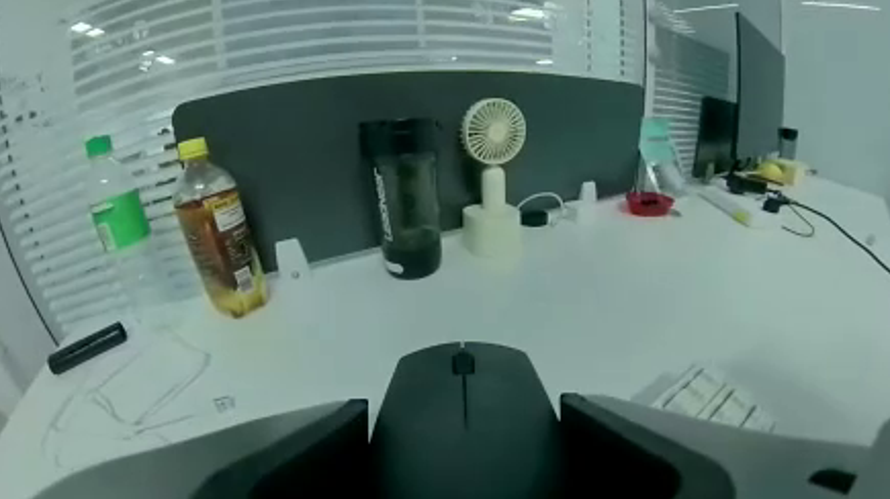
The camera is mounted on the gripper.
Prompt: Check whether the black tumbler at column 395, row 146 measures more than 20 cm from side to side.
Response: no

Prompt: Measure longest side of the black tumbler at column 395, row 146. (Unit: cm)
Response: 18.7 cm

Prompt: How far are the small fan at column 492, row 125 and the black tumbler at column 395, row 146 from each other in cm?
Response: 14.4 cm

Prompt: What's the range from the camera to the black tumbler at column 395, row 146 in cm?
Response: 31.4 cm

